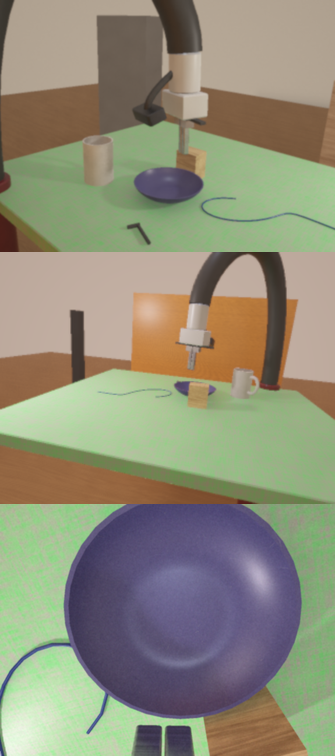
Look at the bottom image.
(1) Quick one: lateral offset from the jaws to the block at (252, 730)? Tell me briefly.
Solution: Best guess: 5.9 centimetres right.
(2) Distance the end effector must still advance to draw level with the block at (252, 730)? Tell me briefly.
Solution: Around 4.9 centimetres forward.
